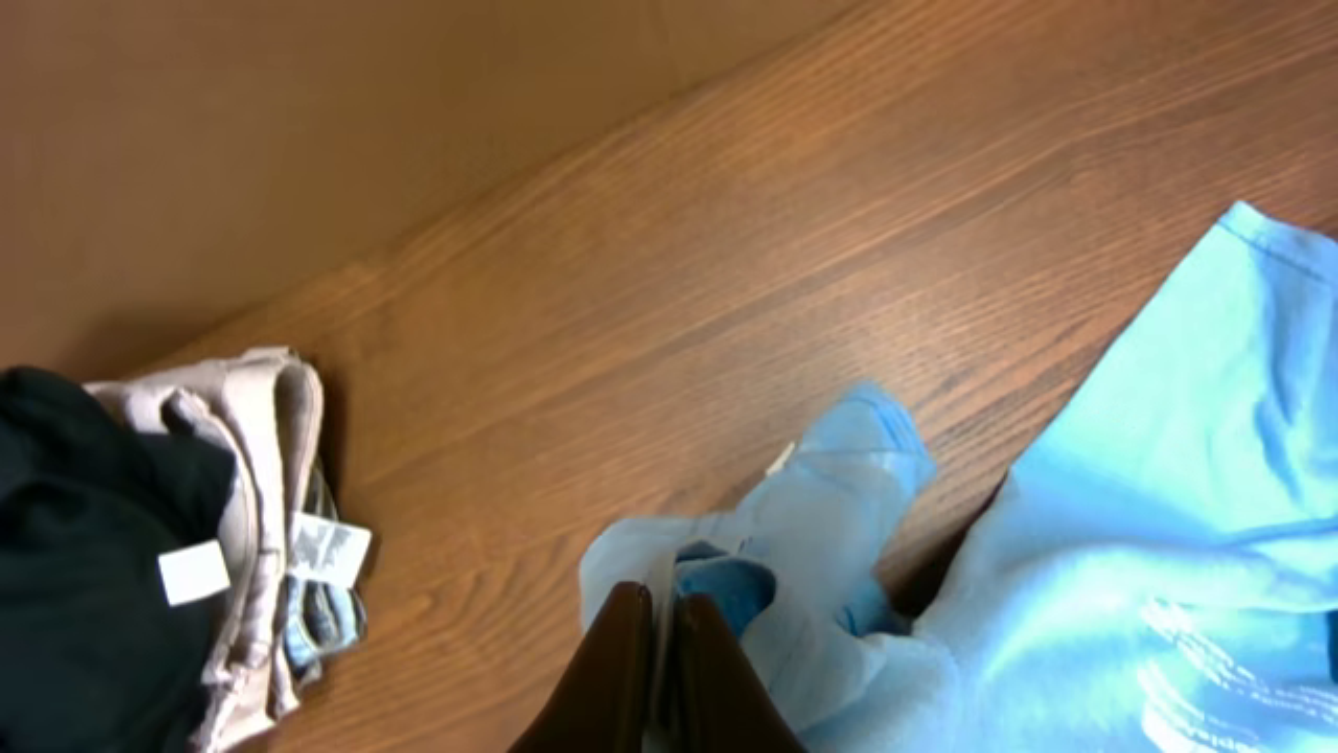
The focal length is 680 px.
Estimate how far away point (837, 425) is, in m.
0.41
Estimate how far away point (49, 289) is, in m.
0.41
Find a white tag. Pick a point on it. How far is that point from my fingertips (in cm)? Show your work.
Where the fingertips would meet: pixel (664, 619), depth ≈ 9.5 cm
White tag: pixel (193, 567), depth ≈ 35.8 cm
Ahead = object depth − fingertip depth = 35.8 − 9.5 = 26.3 cm
Right of the fingertips ≈ -25.4 cm
Down from the fingertips ≈ 6.7 cm
Distance = √(ahead² + right² + down²) = √(26.3² + (-25.4)² + 6.7²) = 37.2 cm
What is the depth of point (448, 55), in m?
0.36
